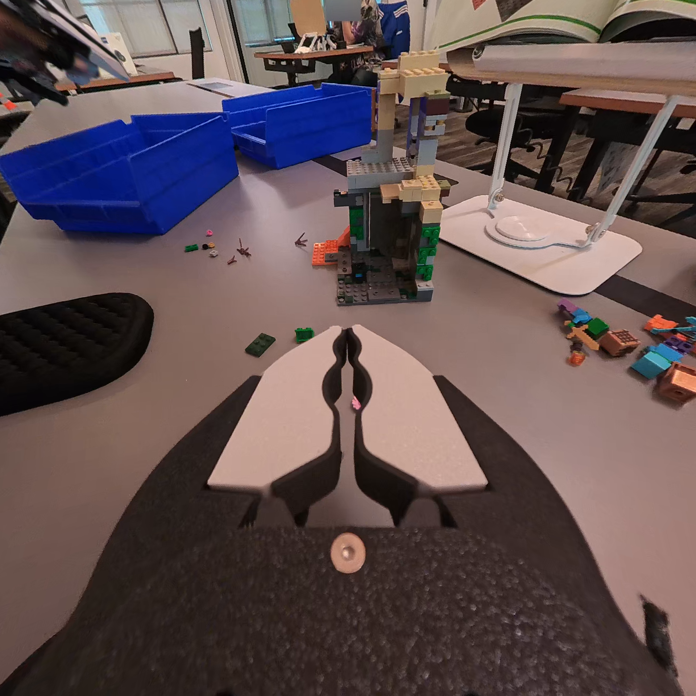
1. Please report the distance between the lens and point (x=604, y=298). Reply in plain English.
Somewhere near 29.0 cm.
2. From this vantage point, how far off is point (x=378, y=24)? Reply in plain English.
Point (x=378, y=24) sits about 302.2 cm away.
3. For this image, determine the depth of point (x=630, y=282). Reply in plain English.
Around 30.3 cm.
